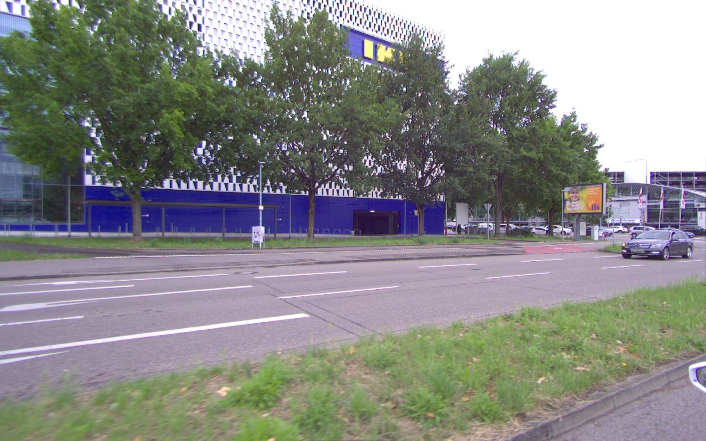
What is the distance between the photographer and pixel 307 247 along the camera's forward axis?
20.1 m

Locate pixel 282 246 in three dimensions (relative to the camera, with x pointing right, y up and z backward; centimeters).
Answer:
(-420, -125, -2069)

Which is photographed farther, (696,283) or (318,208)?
(318,208)

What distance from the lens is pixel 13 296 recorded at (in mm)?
7061

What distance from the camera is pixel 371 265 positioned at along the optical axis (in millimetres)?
13223

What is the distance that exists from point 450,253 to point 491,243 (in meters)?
8.93

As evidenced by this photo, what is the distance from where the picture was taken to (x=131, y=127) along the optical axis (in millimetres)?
18970

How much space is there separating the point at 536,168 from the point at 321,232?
23.0m

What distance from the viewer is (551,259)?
621 inches

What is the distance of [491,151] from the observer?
3219 centimetres

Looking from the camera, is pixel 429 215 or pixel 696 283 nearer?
pixel 696 283

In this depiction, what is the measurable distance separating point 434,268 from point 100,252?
13.8 m

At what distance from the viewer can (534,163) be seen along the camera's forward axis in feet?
142

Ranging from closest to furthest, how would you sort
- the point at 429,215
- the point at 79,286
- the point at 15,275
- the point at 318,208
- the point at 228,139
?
the point at 79,286 < the point at 15,275 < the point at 228,139 < the point at 318,208 < the point at 429,215

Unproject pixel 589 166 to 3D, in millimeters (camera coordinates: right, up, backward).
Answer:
(28401, 6573, -43881)

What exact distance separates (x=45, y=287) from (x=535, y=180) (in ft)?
129

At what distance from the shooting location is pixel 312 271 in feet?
36.1

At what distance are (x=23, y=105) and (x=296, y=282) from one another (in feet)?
54.7

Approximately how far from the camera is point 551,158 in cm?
3805

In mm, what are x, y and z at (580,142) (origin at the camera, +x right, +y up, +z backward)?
(26654, 9135, -42842)

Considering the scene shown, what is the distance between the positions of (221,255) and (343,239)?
13.1m

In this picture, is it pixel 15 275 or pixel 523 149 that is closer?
pixel 15 275

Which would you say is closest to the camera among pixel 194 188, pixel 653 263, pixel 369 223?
pixel 653 263
